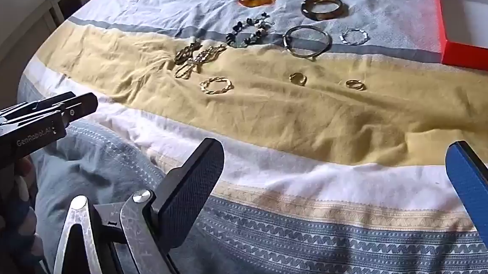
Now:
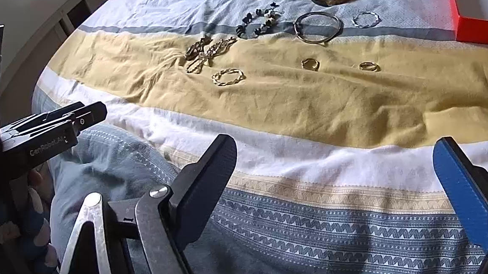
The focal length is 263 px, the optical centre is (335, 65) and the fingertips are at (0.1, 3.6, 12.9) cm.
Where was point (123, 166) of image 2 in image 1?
[110, 167]
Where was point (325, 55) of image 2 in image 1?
[312, 70]
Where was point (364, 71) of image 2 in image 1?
[350, 89]
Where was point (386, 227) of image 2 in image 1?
[365, 242]
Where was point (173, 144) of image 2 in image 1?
[159, 149]
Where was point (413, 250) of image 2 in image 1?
[391, 264]
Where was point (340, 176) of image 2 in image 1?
[323, 191]
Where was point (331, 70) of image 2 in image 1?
[317, 86]
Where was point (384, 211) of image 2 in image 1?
[364, 226]
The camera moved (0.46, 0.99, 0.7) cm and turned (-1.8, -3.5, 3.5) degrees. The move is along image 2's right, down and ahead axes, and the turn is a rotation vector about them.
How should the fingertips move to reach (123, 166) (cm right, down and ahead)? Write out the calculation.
Same point in image 1: (110, 167)
Lens distortion: too large to triangulate
Depth ≈ 19.2 cm
Right of the camera ≈ -22.1 cm
Down from the camera ≈ 10.5 cm
Offset = (right, down, depth) - fingertips = (-22.1, 10.5, 19.2) - (0.1, 3.6, 12.9) = (-22.2, 6.9, 6.3) cm
Is that point where the fingertips would close? no
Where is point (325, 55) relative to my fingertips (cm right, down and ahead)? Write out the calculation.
Same point in image 1: (312, 70)
Lens distortion: small
Corrected for the turn = (312, 70) rotated by (1.8, 3.5, -3.5) degrees = (328, 63)
Shift in y = 63 - 55 = 8 px, too small to triangulate
Depth ≈ 33.2 cm
Right of the camera = (x - centre x) * depth / focal length = (325 - 335) * 33.2 / 263 = -1.3 cm
Down from the camera = (y - centre y) * depth / focal length = (55 - 65) * 33.2 / 263 = -1.3 cm
Offset = (right, down, depth) - fingertips = (-1.3, -1.3, 33.2) - (0.1, 3.6, 12.9) = (-1.4, -4.9, 20.3) cm
Is that point where the fingertips would close? no
